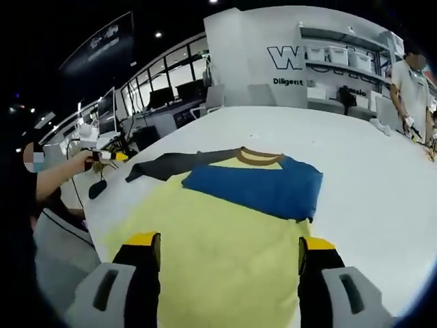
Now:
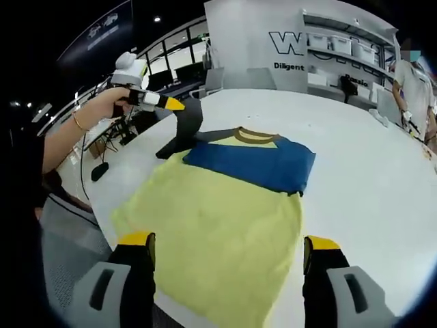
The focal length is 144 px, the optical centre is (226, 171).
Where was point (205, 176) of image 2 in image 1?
[205, 202]
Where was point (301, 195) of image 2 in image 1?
[310, 222]
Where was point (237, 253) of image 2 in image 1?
[241, 286]
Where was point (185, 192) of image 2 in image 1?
[184, 219]
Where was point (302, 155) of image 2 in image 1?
[309, 177]
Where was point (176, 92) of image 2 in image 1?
[177, 110]
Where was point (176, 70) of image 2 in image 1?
[177, 87]
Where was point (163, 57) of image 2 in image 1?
[164, 74]
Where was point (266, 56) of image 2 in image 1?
[265, 72]
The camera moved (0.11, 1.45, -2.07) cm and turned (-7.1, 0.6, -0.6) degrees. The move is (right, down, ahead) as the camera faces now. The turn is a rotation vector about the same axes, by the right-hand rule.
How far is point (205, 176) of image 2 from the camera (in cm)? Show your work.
Match in image 1: (205, 202)
Lens distortion: small
Without the rotation = (205, 202) rotated by (7.1, -0.6, 0.6) degrees = (204, 184)
Shift in y = 184 - 176 = 8 px, too small to triangulate
Depth ≈ 30.9 cm
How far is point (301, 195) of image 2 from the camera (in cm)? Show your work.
Match in image 1: (310, 222)
Lens distortion: too large to triangulate
Depth ≈ 22.5 cm
